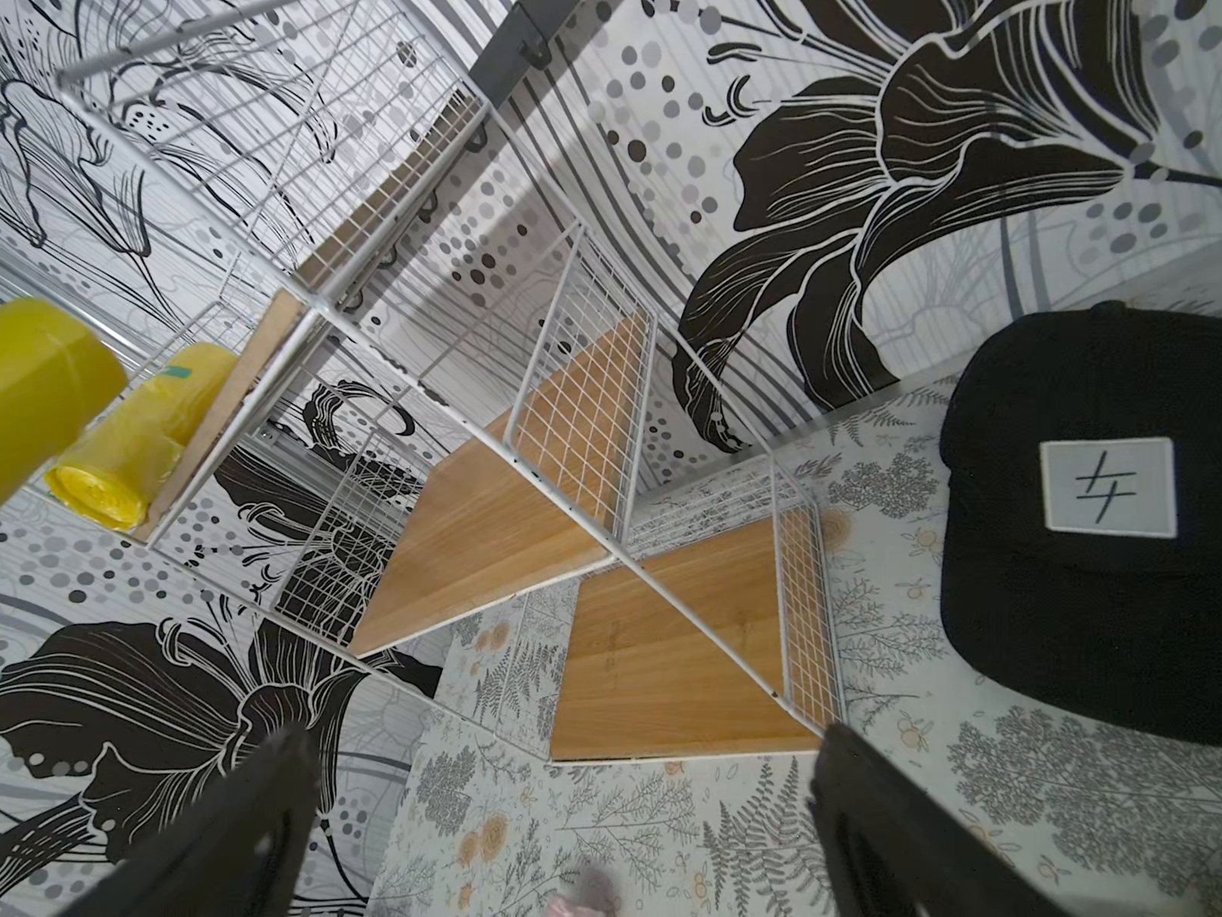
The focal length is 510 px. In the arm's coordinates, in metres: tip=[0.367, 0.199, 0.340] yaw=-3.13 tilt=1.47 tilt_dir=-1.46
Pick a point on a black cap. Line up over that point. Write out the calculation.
Black cap: pixel (1107, 516)
Where the gripper would land: below the image
Offset right in the image: about 0.145 m
Offset up in the image: about 0.162 m
Image right, in the arm's axes = (cos(yaw), sin(yaw)) = (cos(-3.13), sin(-3.13)) = (-1.000, -0.012)
Image up, in the arm's axes = (-sin(yaw), cos(yaw)) = (0.012, -1.000)
Move = offset right * image right + offset up * image up = 0.145 * (-1.000, -0.012) + 0.162 * (0.012, -1.000) = (-0.143, -0.164) m
Goal = tip + move = (0.367, 0.199) + (-0.143, -0.164) = (0.224, 0.035) m
Length of the move = sqrt((-0.143)^2 + (-0.164)^2) = 0.218 m
Lined up before moving (within 0.02 m)? 0.218 >= 0.02, so no
